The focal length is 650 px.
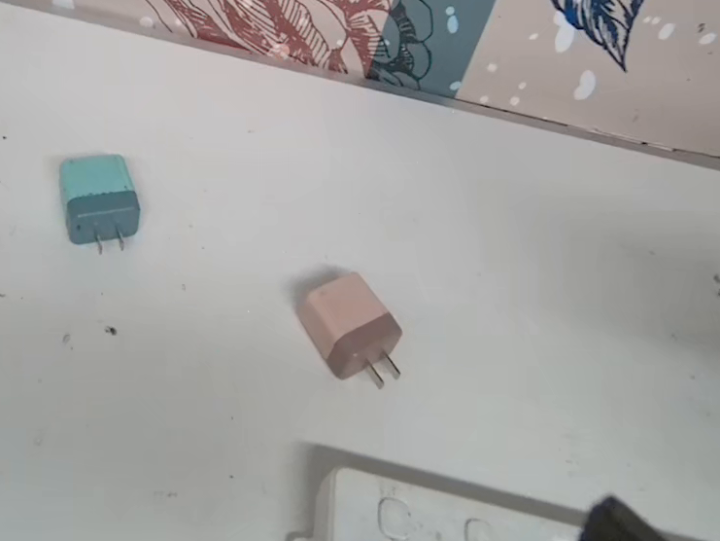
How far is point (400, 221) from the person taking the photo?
0.481m

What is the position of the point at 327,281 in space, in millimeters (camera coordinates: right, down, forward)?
(-23, 5, 428)

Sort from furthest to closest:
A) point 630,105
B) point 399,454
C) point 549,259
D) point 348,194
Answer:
point 630,105 → point 549,259 → point 348,194 → point 399,454

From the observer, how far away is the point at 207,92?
487 mm

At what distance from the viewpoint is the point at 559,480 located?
408 mm

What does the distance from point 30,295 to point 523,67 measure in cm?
46.5

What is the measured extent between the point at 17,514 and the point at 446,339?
258 mm

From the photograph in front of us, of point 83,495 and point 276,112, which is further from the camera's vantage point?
point 276,112

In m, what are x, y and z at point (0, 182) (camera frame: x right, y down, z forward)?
(-0.226, -0.050, 0.379)

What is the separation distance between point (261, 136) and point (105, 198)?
14.7 centimetres

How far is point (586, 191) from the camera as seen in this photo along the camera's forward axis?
22.59 inches

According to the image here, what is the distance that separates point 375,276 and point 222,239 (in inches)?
4.06

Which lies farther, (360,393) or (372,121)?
(372,121)

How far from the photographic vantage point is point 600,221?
557 mm

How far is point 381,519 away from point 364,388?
0.083 meters

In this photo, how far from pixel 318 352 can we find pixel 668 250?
1.041 feet

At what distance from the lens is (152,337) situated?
362 mm

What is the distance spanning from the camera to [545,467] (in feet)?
1.342

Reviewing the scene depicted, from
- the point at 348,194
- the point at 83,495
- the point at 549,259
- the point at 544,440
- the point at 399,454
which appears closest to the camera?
the point at 83,495

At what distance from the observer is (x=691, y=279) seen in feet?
1.806

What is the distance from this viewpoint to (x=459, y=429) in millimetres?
402

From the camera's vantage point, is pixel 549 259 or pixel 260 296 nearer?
pixel 260 296

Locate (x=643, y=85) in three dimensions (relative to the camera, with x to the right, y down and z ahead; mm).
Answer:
(257, -165, 638)
